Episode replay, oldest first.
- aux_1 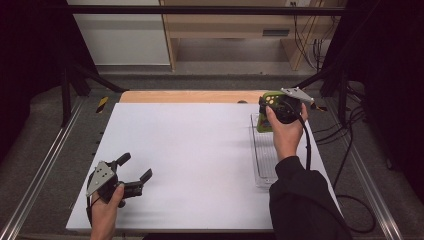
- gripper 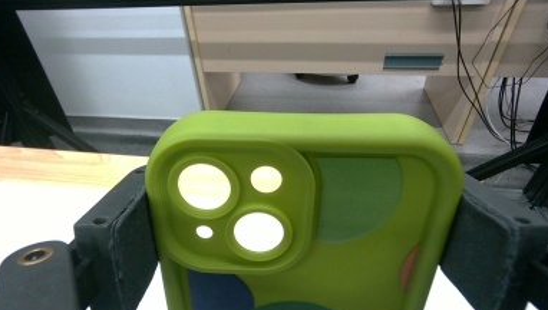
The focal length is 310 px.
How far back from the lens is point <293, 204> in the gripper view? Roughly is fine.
Around 3 inches
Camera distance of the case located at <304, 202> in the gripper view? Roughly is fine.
Around 3 inches
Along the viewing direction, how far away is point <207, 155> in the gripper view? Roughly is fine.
Around 3 inches
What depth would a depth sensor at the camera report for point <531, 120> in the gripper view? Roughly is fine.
Around 54 inches
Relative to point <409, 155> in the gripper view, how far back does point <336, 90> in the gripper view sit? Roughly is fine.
Around 72 inches
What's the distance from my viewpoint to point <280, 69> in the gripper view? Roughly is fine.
Around 54 inches
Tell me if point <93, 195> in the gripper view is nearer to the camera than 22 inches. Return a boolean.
True
